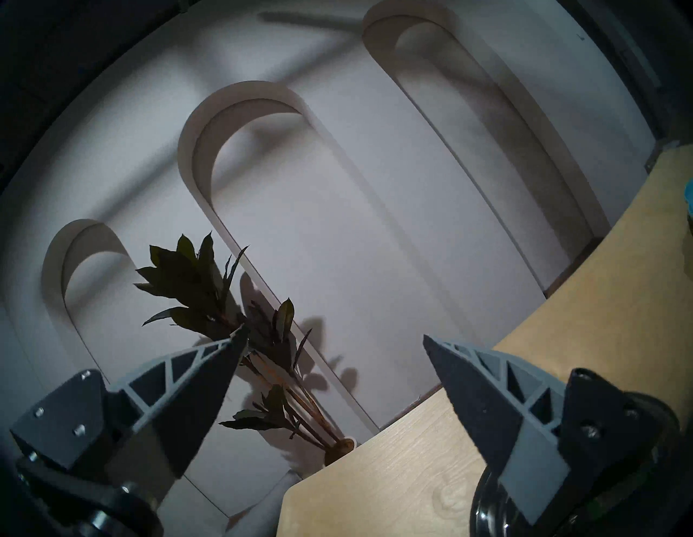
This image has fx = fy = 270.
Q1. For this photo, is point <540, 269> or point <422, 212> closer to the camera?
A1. point <422, 212>

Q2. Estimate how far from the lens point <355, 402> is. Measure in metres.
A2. 1.54 m

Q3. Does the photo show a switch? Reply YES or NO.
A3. NO

